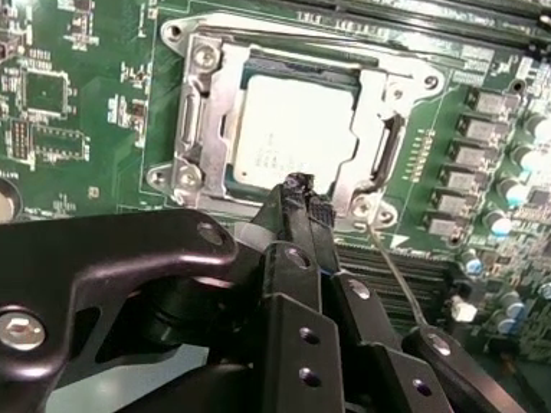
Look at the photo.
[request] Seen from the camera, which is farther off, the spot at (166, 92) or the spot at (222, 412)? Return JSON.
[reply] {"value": "spot at (166, 92)"}
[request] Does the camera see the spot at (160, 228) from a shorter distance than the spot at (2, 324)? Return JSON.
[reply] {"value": false}
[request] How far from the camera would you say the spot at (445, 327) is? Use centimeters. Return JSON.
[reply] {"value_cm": 24.8}
